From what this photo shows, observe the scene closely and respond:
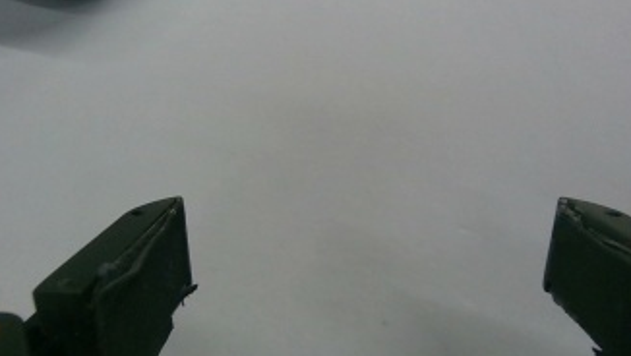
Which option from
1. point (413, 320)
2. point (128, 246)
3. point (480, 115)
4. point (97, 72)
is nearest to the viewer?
point (128, 246)

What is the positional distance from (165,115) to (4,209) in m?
0.070

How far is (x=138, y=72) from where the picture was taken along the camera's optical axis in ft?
0.664

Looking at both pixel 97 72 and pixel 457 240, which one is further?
pixel 97 72

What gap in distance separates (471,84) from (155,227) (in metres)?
0.158

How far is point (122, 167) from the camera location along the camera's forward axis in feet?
0.563

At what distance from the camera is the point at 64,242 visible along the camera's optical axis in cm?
15.3

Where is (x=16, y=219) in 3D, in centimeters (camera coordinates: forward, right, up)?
(16.0, -11.2, -1.6)

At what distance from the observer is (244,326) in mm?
134

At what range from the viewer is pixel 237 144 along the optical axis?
0.176 metres

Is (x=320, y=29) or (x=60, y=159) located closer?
(x=60, y=159)

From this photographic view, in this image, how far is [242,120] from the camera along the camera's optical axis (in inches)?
7.19

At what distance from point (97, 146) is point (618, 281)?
0.597 feet

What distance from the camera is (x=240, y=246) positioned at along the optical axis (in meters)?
0.150

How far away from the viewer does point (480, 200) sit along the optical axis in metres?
0.157

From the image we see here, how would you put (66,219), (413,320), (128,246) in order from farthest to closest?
(66,219), (413,320), (128,246)

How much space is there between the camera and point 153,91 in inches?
7.65

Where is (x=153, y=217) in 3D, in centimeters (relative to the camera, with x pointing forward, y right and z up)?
(8.3, -3.2, -0.8)

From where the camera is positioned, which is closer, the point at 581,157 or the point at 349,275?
the point at 349,275

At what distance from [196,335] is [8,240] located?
0.081 m

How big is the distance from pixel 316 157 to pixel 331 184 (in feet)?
0.047

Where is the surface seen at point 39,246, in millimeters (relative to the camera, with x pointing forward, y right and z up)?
(153, -99, -25)

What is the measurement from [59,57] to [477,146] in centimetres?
20.1
